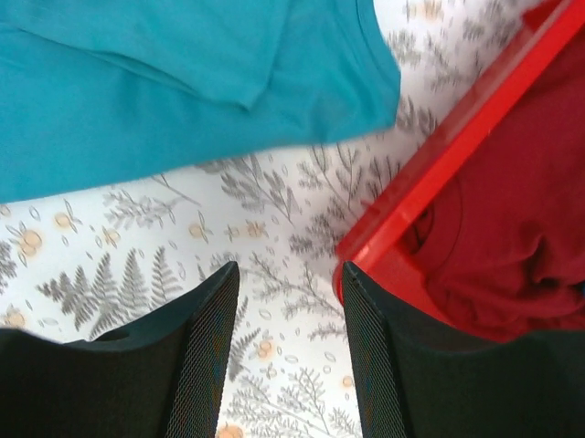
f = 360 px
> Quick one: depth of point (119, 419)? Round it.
about 5 centimeters
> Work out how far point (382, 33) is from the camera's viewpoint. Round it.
about 25 centimeters
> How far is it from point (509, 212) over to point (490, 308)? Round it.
about 8 centimeters
